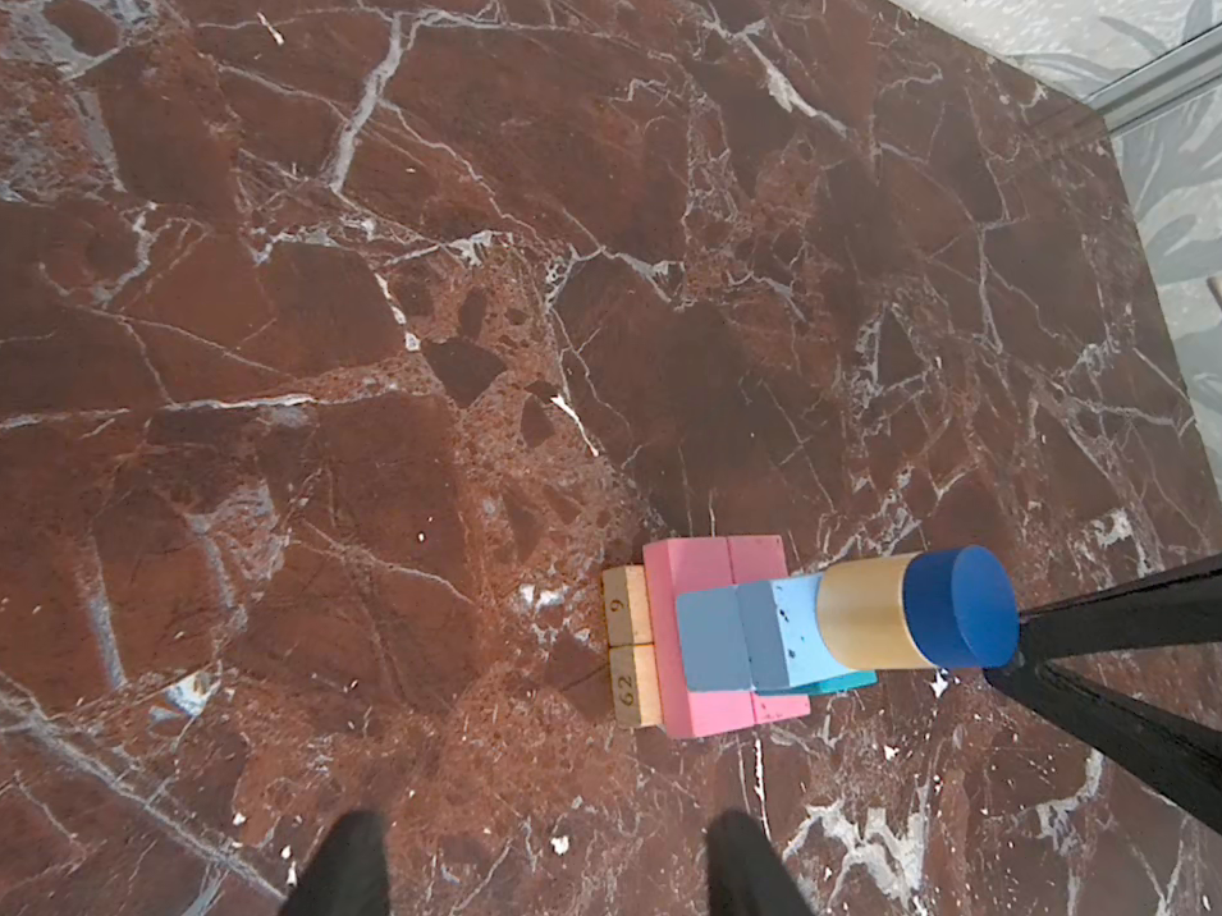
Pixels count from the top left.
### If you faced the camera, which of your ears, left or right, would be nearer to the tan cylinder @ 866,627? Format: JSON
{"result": "left"}

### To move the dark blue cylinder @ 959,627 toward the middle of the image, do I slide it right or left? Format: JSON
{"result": "left"}

